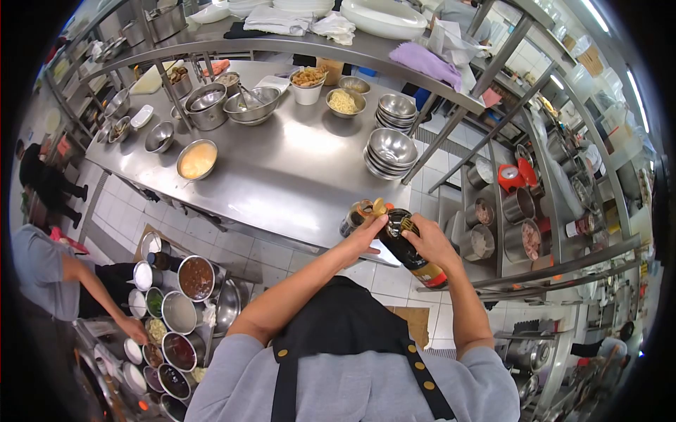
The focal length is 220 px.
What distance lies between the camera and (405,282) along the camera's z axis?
156.1 centimetres

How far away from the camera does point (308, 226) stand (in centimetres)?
71.0

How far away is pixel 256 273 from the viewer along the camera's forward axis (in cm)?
145.8

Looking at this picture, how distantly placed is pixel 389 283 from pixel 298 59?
5.599 ft

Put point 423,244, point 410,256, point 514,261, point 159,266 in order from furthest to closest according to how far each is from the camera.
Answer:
1. point 514,261
2. point 159,266
3. point 410,256
4. point 423,244

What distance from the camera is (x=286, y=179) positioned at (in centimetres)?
75.6

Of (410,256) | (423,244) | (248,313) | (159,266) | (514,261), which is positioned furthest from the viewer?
(514,261)

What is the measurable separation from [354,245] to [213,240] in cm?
146.5

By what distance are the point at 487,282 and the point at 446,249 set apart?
3.925 ft

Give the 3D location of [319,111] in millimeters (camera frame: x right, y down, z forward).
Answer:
(-102, -458, 917)

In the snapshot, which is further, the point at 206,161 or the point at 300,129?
the point at 300,129

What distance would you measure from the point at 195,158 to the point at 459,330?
3.176 feet

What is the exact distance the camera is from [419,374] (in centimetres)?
21.2

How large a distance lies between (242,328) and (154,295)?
2.166 feet

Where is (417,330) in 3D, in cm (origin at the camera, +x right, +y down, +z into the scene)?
(61.8, 96.3, 147.8)

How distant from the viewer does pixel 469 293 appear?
36.7 centimetres

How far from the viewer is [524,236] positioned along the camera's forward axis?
2.378 feet

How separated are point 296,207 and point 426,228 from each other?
0.447 meters

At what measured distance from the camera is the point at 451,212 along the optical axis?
1569mm

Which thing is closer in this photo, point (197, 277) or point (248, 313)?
point (248, 313)

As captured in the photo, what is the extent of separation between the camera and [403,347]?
0.268m

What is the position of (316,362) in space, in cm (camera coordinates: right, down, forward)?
(-3.3, 20.2, 23.5)

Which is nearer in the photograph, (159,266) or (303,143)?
(159,266)
